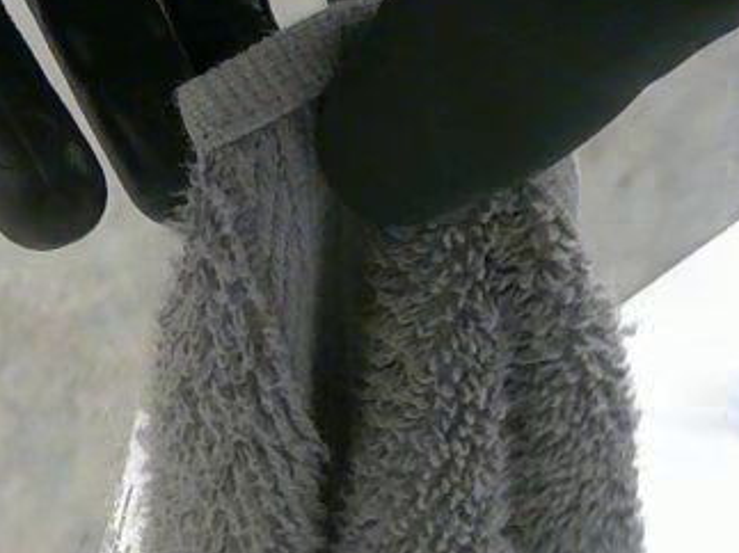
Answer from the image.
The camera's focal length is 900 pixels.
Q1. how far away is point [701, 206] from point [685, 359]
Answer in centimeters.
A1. ~26.7 centimeters.

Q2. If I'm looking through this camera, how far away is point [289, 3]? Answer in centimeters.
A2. ~78.1 centimeters.

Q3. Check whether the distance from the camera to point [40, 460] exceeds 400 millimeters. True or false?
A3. True.

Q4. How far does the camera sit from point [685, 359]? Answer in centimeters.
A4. ~78.1 centimeters.

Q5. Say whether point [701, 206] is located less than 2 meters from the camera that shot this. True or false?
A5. True.

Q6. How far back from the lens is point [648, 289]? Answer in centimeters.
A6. ~94.3 centimeters.

